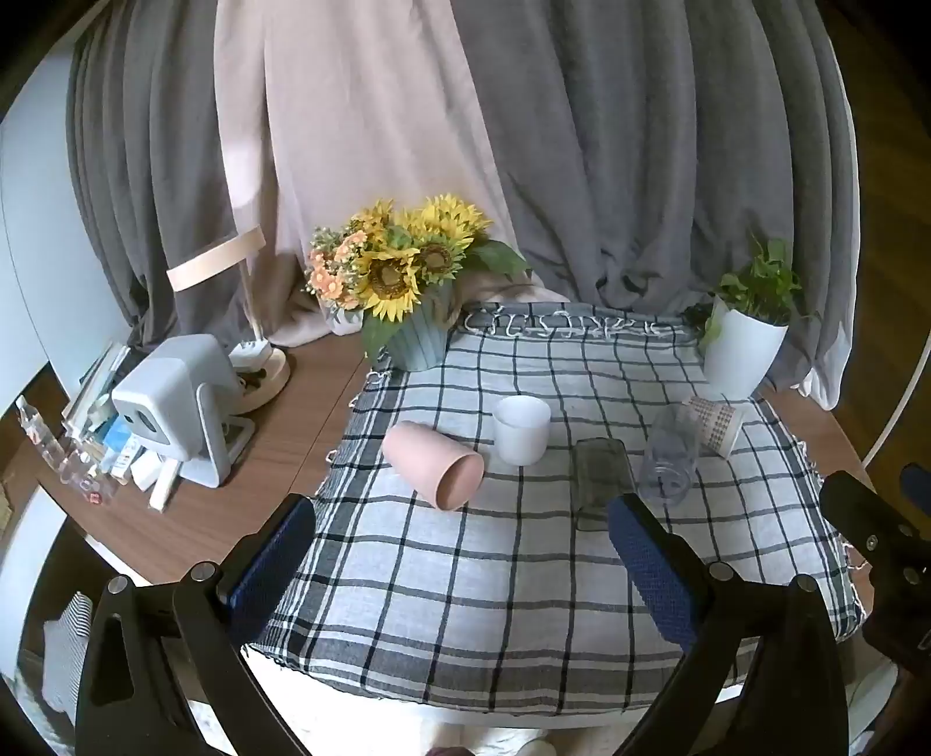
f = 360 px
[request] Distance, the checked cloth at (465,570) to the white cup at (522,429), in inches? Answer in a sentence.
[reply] The vector from the checked cloth at (465,570) to the white cup at (522,429) has a length of 6.3 in.
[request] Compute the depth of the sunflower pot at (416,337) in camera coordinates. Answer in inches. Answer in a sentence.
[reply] The depth of the sunflower pot at (416,337) is 21.2 in.
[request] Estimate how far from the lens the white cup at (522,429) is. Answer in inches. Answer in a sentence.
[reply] The camera is separated from the white cup at (522,429) by 14.9 in.
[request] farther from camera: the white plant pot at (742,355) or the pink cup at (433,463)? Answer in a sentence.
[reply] Between the white plant pot at (742,355) and the pink cup at (433,463), the greater distance from the camera belongs to the white plant pot.
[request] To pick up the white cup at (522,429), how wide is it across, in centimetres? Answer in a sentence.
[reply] The span of the white cup at (522,429) from edge to edge is 6.3 cm.
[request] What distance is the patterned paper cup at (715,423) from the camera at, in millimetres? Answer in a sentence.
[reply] The range from the camera to the patterned paper cup at (715,423) is 372 mm.
